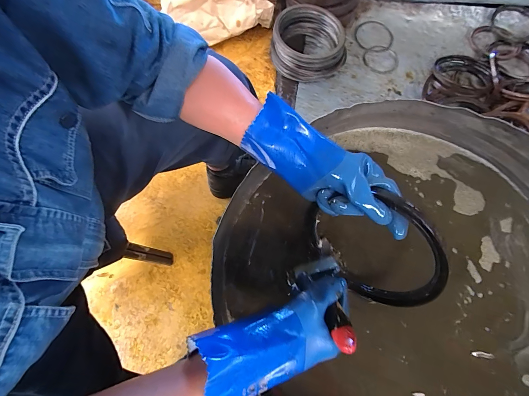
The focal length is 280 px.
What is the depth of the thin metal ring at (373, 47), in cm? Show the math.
Edge pixels: (353, 36), (393, 36)
Real size ≈ 14.1 cm
Size in pixels = 393 − 353 = 40 px
Depth = focal length × real size / size in pixels = 280 × 14.1 / 40 = 98.7 cm
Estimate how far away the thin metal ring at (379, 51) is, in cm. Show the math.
Edge pixels: (362, 59), (398, 60)
Real size ≈ 12.2 cm
Size in pixels = √((398 − 362)² + (60 − 59)²) = 36 px
Depth = focal length × real size / size in pixels = 280 × 12.2 / 36 = 94.9 cm
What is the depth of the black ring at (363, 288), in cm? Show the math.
Edge pixels: (311, 244), (442, 245)
Real size ≈ 18.1 cm
Size in pixels = √((442 − 311)² + (245 − 244)²) = 131 px
Depth = focal length × real size / size in pixels = 280 × 18.1 / 131 = 38.7 cm
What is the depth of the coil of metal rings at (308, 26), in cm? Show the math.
Edge pixels: (308, 4), (308, 82)
Real size ≈ 24.9 cm
Size in pixels = 82 − 4 = 78 px
Depth = focal length × real size / size in pixels = 280 × 24.9 / 78 = 89.4 cm
